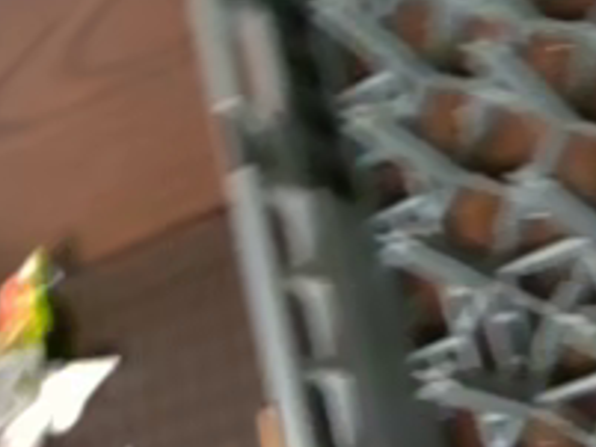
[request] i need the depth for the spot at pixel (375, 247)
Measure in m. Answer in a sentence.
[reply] Seen from the camera, the spot at pixel (375, 247) lies at a depth of 0.430 m.
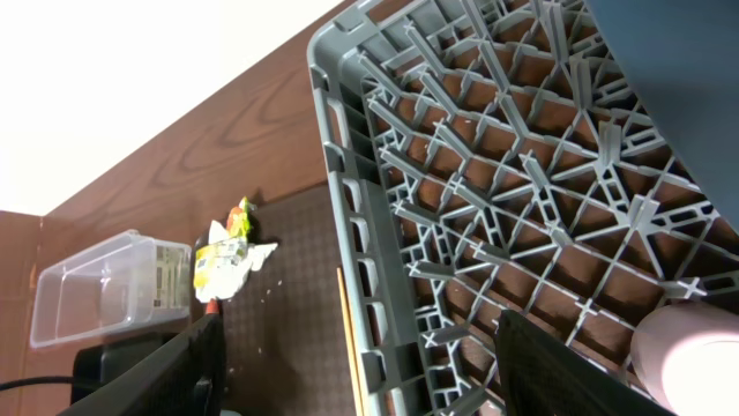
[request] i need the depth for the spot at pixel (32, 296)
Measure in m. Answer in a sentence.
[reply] Seen from the camera, the spot at pixel (32, 296) lies at a depth of 0.919 m.
